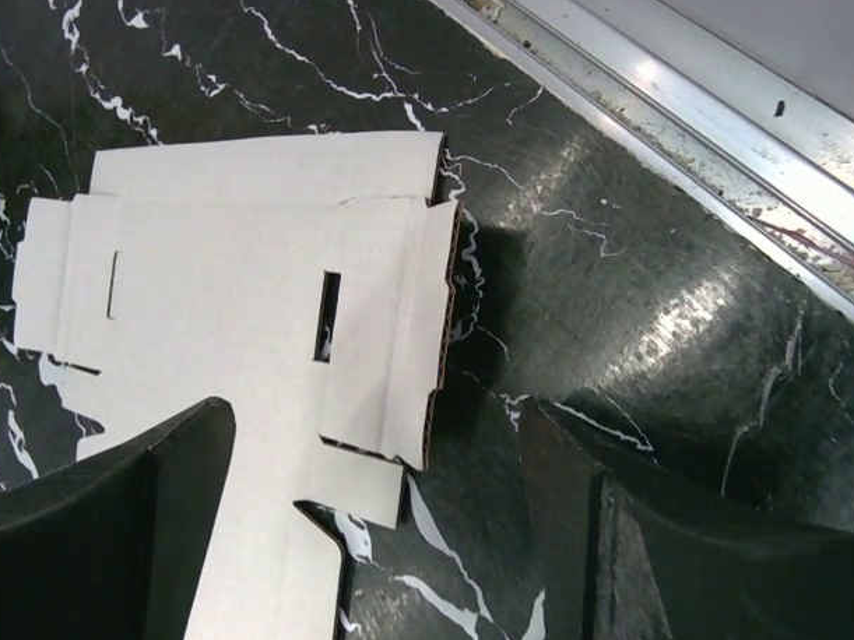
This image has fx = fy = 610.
Need to know: does aligning with the cardboard at (175, 306) require a leftward move of the jaws? Answer yes or no. yes
